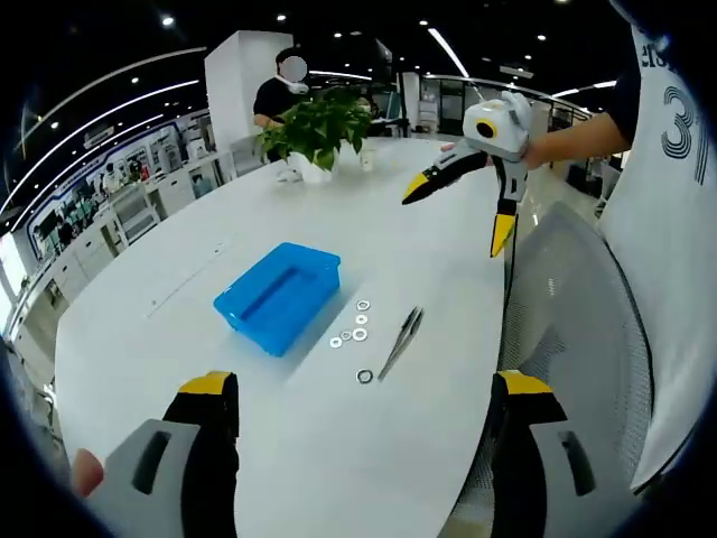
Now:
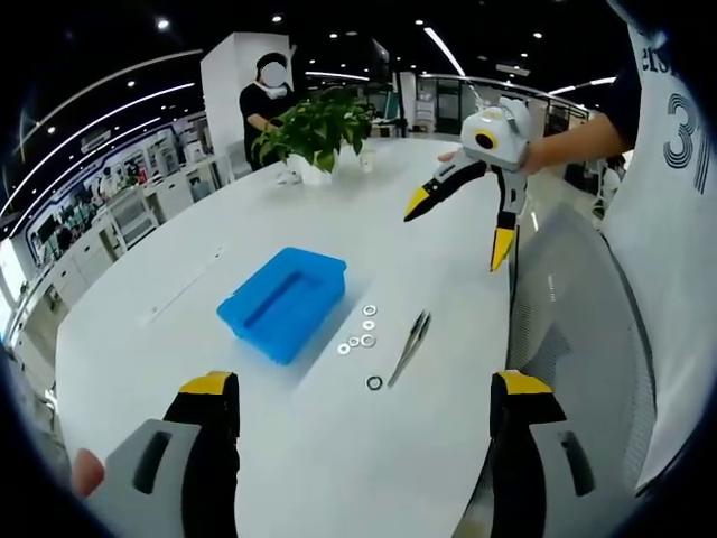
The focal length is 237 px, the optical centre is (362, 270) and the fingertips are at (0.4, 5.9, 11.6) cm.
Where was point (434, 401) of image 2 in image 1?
[424, 397]
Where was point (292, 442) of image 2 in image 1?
[284, 434]
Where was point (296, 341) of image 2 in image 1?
[290, 334]
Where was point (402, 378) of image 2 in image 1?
[392, 371]
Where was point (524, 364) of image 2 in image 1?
[521, 363]
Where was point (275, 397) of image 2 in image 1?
[269, 388]
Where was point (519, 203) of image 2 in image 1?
[519, 193]
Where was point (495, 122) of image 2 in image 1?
[496, 112]
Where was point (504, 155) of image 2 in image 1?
[505, 144]
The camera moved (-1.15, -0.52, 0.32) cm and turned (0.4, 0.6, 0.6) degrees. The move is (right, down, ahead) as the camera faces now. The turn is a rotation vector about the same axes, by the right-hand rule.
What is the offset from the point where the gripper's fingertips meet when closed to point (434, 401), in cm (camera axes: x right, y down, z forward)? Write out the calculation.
Match in image 1: (424, 397)
Lens distortion: too large to triangulate
Estimated depth ≈ 22.2 cm
Right of the camera ≈ 7.9 cm
Down from the camera ≈ 14.4 cm
Offset = (right, down, depth) - fingertips = (7.9, 14.4, 22.2) - (0.4, 5.9, 11.6) = (7.5, 8.5, 10.6) cm
Would the fingertips close on that exact spot? no
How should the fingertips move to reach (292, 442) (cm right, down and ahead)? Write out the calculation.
Match in image 1: (284, 434)
Lens distortion: too large to triangulate
Estimated depth ≈ 19.3 cm
Right of the camera ≈ -7.3 cm
Down from the camera ≈ 18.1 cm
Offset = (right, down, depth) - fingertips = (-7.3, 18.1, 19.3) - (0.4, 5.9, 11.6) = (-7.7, 12.2, 7.7) cm
Would the fingertips close on that exact spot? no
